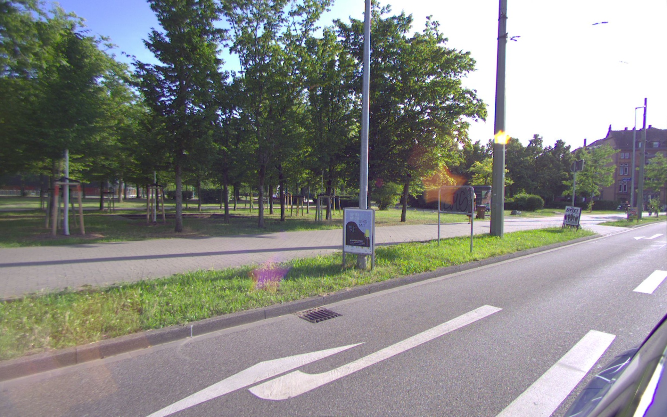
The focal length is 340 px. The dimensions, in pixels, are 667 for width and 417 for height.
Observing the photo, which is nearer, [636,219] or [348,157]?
[348,157]

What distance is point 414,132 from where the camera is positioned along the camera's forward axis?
637 inches

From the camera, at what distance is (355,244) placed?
6.97 metres

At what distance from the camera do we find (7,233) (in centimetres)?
996

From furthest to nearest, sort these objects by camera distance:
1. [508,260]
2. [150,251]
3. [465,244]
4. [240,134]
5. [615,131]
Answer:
1. [615,131]
2. [240,134]
3. [465,244]
4. [508,260]
5. [150,251]

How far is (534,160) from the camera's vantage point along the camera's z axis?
63845 mm

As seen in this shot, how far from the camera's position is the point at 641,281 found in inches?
264

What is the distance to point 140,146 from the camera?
1072 cm

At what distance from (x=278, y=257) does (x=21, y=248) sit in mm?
5352

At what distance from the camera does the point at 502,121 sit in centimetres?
1248

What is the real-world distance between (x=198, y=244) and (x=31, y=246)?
338 centimetres

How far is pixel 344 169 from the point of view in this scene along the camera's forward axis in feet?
64.7

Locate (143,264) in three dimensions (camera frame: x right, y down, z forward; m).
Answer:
(-3.35, 1.05, 6.22)

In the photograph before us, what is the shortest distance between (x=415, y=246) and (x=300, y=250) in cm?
295

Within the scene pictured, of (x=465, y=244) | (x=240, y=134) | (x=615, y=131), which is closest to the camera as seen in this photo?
(x=465, y=244)

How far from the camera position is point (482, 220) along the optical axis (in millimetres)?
20455

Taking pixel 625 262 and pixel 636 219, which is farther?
pixel 636 219

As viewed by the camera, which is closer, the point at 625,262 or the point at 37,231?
the point at 625,262

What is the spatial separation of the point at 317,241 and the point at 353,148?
7.72 m

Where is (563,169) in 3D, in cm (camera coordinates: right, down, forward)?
(4111, -591, 6045)

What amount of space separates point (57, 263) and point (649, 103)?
44820 millimetres

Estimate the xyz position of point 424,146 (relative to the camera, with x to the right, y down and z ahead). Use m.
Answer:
(4.60, -2.70, 16.65)

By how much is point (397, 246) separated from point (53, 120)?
9589mm
